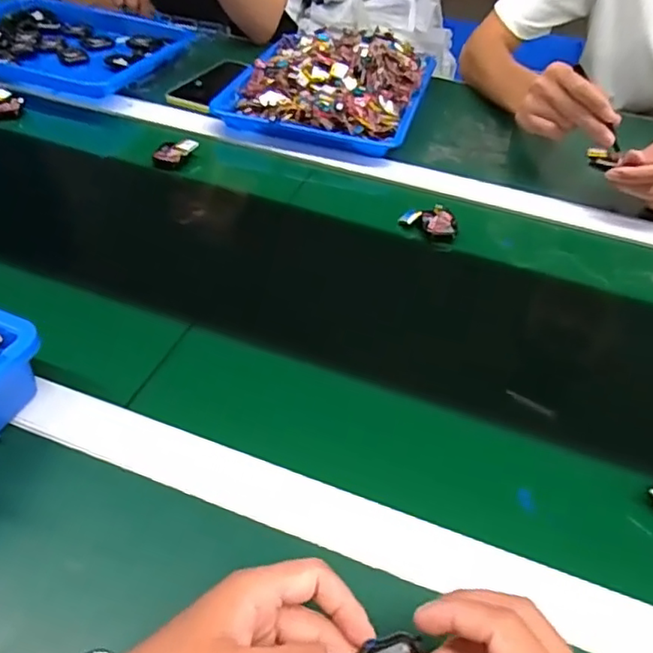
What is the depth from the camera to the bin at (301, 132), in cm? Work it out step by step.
Opposite edges: (217, 94), (414, 117)
True size parallel to the image plane ≈ 27.2 cm
Apparent size = √((414 - 217)² + (117 - 94)²) = 198 px
Focal length ≈ 580 px
Depth = focal length × true size / apparent size = 580 × 27.2 / 198 = 79.7 cm
